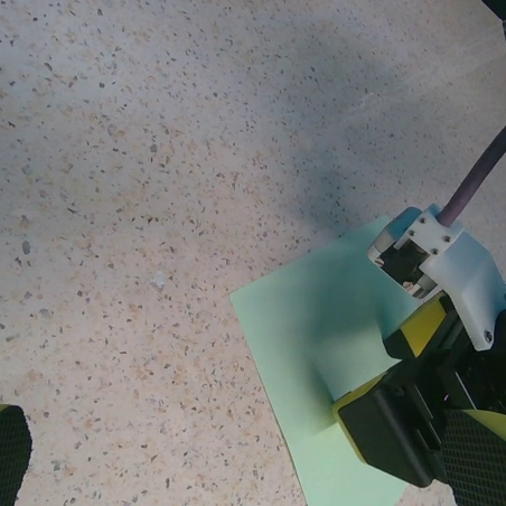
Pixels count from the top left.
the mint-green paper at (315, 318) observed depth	289 millimetres
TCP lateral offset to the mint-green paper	52 millimetres to the right
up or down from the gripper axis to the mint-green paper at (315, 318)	down
